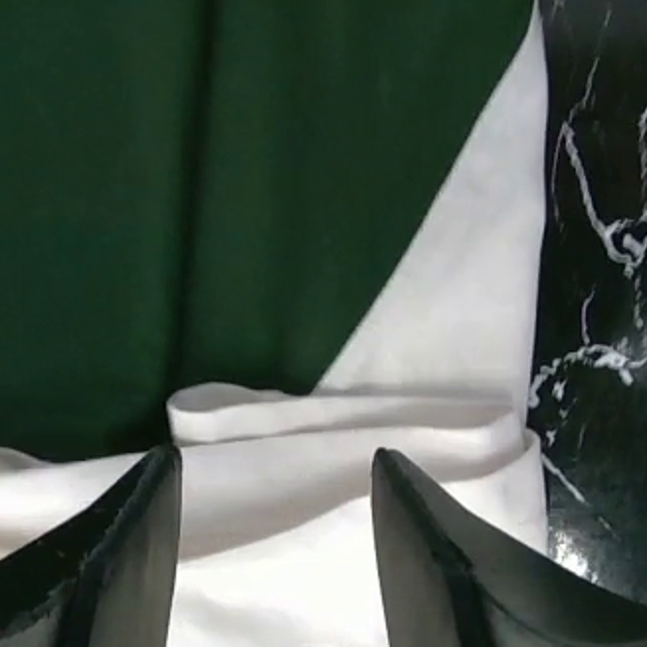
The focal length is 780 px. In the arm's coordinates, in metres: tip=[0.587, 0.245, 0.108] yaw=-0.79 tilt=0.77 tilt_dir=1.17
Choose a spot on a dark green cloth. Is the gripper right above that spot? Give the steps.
Dark green cloth: at (131, 131)
Where the gripper would land: (368, 393)
Error right in the image ≈ -0.073 m
Error up in the image ≈ 0.074 m
Image right, in the arm's axes = (cos(yaw), sin(yaw)) = (cos(-0.79), sin(-0.79)) = (0.704, -0.710)
Image up, in the arm's axes = (-sin(yaw), cos(yaw)) = (0.710, 0.704)
Move = error right * image right + error up * image up = -0.073 * (0.704, -0.710) + 0.074 * (0.710, 0.704) = (0.001, 0.104) m
New position = tip + move = (0.587, 0.245) + (0.001, 0.104) = (0.588, 0.349) m
Distance to move = sqrt(0.001^2 + 0.104^2) = 0.104 m
Lined up (within 0.02 m)? 0.104 >= 0.02, so no
